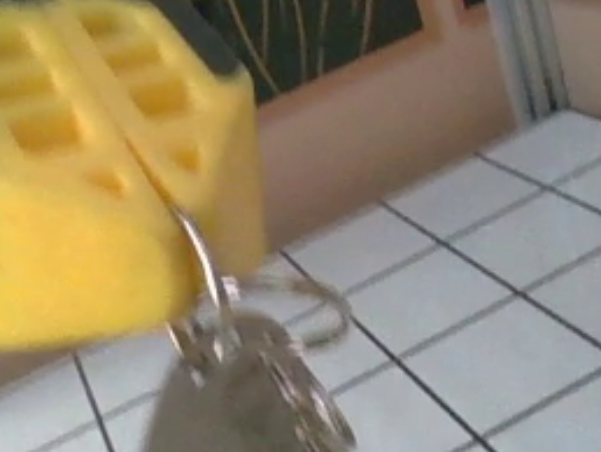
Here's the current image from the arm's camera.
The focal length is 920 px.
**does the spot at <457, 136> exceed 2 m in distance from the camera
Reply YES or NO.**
NO

